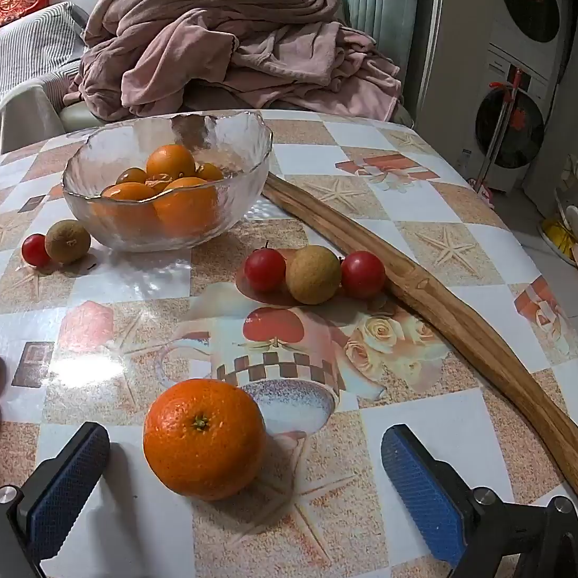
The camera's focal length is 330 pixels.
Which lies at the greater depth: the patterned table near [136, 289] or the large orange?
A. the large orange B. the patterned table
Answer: B.
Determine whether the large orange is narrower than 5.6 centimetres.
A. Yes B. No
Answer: A.
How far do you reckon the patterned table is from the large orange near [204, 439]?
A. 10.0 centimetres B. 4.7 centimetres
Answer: A.
